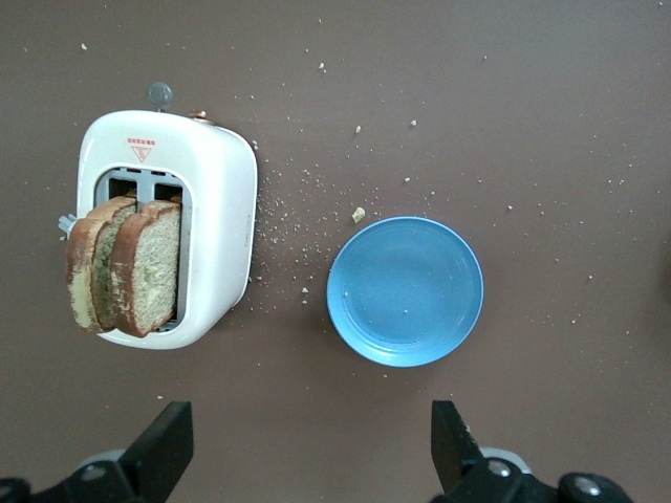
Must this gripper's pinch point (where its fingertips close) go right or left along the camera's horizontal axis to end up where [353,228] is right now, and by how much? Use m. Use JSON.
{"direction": "right", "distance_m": 0.029}

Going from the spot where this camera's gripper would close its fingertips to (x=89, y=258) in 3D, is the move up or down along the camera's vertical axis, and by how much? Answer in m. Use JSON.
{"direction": "up", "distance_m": 0.061}

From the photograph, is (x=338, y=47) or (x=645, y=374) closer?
(x=338, y=47)

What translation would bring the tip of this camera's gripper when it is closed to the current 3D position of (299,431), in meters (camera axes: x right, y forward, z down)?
(-0.046, 0.414, 0.188)

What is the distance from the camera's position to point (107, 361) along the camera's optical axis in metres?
0.56

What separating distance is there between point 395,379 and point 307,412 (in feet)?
0.44

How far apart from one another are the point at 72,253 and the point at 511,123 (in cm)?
47.9

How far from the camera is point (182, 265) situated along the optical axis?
36.9 centimetres

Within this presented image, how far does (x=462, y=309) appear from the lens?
1.725 ft

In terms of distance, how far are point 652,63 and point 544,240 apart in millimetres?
237

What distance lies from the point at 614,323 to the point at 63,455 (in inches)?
31.57

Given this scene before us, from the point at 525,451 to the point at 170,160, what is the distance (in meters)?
0.60

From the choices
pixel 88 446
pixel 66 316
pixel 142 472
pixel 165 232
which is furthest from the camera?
pixel 88 446

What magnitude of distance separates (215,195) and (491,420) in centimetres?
48.1

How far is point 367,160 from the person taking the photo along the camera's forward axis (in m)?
0.51

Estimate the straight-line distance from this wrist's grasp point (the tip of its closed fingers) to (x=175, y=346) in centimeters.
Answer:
26.7

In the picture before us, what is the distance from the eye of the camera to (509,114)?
0.49m

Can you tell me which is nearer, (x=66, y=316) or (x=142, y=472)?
(x=142, y=472)

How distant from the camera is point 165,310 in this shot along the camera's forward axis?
0.36 metres

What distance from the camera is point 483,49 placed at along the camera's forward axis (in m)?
0.48

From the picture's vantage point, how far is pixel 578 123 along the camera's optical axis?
49.2cm

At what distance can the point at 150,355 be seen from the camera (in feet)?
1.83

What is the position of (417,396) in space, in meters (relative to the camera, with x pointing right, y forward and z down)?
(0.110, 0.565, 0.196)

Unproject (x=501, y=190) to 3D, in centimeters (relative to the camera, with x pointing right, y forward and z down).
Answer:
(20.4, 50.9, -8.3)

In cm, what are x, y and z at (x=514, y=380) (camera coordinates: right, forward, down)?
(24.2, 55.9, 17.3)

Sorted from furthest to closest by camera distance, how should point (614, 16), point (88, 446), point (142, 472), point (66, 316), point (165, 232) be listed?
point (88, 446), point (66, 316), point (614, 16), point (165, 232), point (142, 472)

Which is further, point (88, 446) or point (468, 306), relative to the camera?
point (88, 446)
